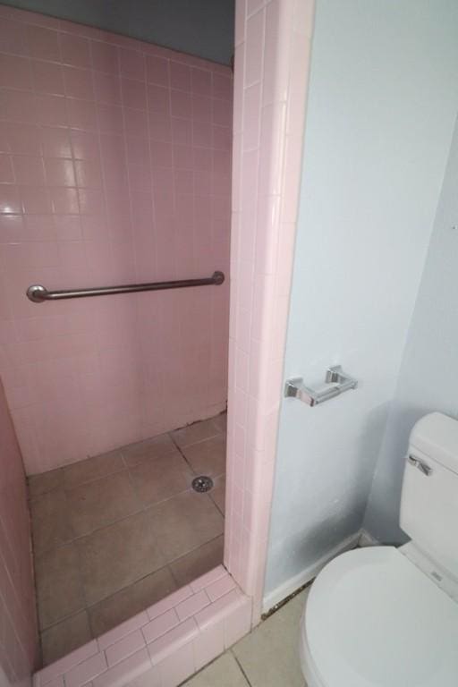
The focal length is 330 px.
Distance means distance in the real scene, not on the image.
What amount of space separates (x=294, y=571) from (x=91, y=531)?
2.73 ft

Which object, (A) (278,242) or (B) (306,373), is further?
(B) (306,373)

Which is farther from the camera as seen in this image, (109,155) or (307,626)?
(109,155)

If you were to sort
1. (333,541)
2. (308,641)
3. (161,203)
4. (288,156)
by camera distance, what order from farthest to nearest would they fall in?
(161,203) → (333,541) → (308,641) → (288,156)

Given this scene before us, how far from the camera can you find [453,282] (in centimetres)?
87

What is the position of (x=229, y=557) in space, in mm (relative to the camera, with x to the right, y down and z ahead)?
(1, 677, 1045)

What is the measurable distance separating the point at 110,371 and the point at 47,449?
481mm

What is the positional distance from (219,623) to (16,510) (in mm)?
778

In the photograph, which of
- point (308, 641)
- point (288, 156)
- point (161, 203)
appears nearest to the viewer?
point (288, 156)

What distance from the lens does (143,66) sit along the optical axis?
51.2 inches

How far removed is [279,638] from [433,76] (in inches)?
63.4

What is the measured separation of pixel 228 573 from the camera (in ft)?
3.49

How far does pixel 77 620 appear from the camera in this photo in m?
1.09

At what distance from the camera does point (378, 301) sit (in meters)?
0.89

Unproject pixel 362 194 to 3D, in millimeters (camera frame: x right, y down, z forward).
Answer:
(286, -318, 706)

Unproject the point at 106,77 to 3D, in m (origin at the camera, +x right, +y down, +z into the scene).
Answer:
(-0.46, -1.00, 1.24)

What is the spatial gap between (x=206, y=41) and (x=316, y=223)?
1.31 meters

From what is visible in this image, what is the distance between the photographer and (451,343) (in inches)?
35.6

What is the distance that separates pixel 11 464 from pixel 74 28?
5.16 ft

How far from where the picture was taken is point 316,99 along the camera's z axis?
0.57 m

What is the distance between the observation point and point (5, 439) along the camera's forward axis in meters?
1.21

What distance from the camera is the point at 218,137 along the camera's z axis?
156cm

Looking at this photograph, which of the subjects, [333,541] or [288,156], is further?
[333,541]
